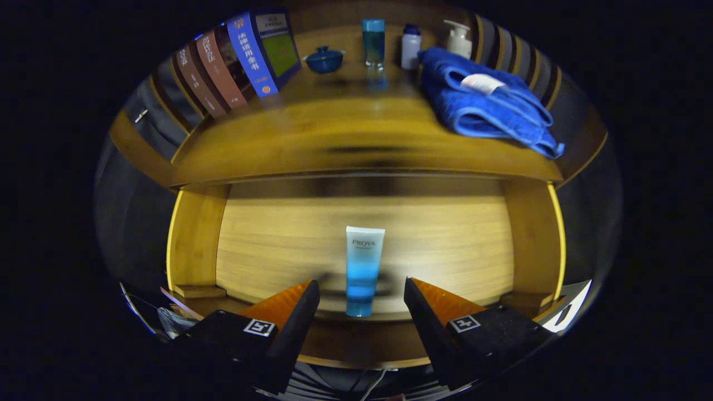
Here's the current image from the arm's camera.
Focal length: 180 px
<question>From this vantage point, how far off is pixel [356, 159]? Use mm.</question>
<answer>approx. 155 millimetres</answer>
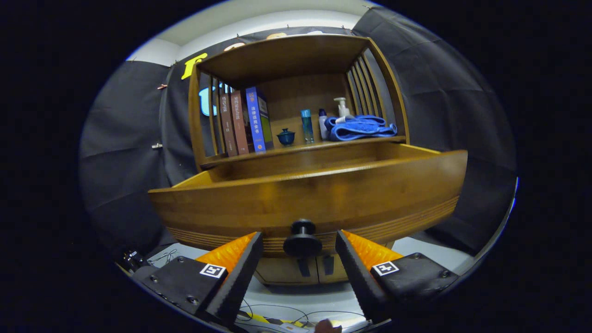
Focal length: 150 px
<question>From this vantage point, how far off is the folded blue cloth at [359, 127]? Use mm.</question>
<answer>approx. 362 millimetres</answer>
